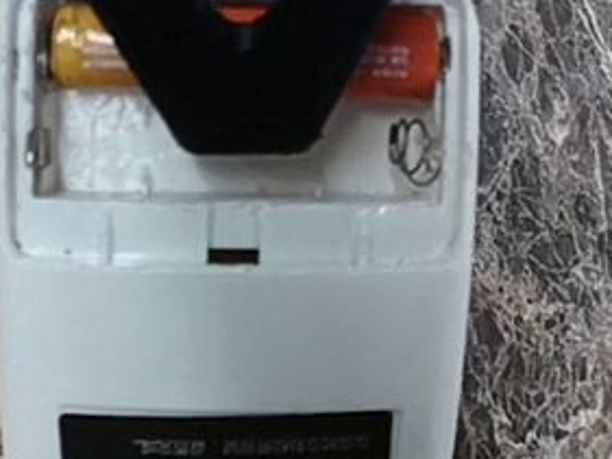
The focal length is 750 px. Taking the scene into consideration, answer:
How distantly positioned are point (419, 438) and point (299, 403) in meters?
0.015

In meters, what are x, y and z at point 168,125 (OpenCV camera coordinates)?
(-0.014, -0.010, 0.074)

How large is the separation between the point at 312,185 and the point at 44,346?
0.034 meters

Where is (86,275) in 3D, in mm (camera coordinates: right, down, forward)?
(-23, 5, 76)

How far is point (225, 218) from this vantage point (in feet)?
0.254

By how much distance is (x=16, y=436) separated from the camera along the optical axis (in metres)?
0.077

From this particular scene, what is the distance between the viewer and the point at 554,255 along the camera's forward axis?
9.14 inches

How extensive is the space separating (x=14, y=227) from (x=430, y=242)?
4.5 centimetres

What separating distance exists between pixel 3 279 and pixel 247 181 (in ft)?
0.093

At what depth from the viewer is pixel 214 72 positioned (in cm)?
7.2

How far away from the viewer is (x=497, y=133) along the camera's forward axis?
225 millimetres

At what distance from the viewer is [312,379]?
8.0 cm

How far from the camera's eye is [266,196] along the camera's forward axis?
0.079 meters

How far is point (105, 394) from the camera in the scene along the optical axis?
7.7 cm

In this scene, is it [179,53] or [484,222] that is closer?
[179,53]

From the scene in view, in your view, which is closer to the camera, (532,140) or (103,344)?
(103,344)

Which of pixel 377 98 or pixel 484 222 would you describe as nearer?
pixel 377 98

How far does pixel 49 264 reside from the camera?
0.248 ft

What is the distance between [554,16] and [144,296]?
210 mm

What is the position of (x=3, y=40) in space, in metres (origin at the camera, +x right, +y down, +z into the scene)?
(-0.032, -0.020, 0.073)

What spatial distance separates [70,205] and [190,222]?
1.3cm
